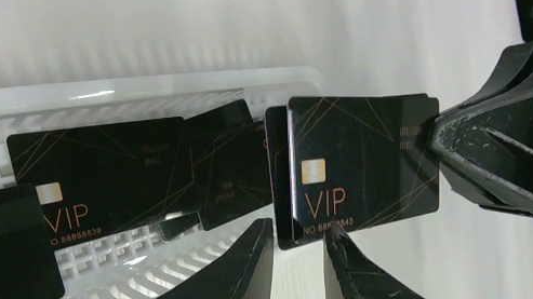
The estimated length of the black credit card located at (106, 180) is 7.6 cm.
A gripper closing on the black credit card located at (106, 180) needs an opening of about 5.3 cm.
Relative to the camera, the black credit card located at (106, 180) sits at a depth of 20.5 cm.
